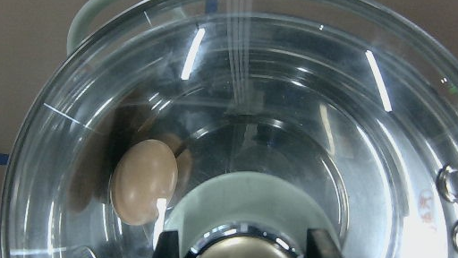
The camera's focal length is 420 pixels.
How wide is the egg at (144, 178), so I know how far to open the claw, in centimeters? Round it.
It's about 4 cm across.
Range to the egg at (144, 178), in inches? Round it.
11 in.
